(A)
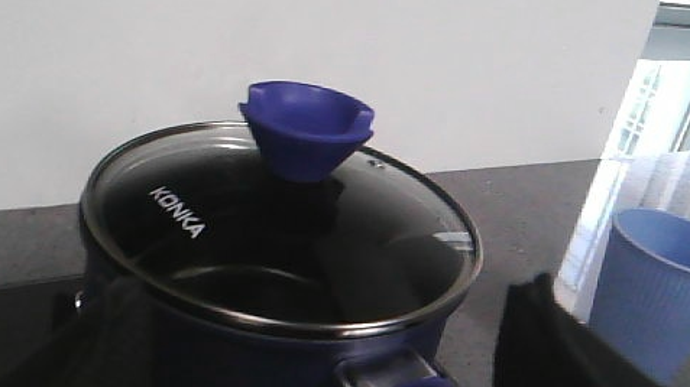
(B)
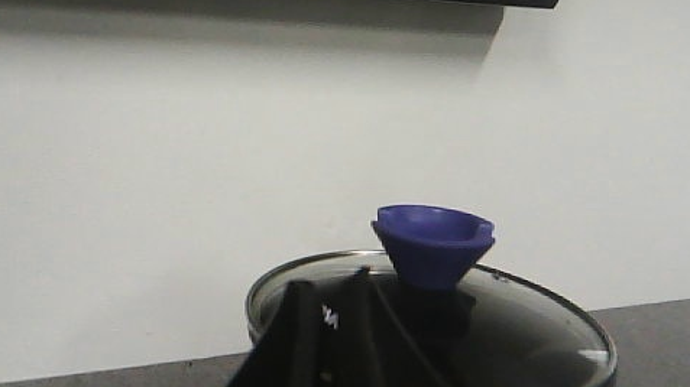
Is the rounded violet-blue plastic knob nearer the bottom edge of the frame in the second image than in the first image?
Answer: yes
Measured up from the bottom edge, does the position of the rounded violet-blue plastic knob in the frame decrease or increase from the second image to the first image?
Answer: increase
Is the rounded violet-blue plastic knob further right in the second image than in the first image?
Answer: yes
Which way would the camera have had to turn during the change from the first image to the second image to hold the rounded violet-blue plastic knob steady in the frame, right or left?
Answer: right
